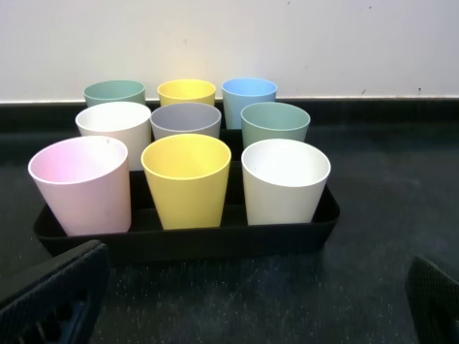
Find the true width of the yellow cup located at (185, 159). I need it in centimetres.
6.2 cm
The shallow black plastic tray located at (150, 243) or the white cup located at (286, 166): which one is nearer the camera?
The shallow black plastic tray
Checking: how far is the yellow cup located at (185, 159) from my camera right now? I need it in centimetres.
29.6 cm
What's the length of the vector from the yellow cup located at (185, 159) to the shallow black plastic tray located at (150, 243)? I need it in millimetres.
82 mm
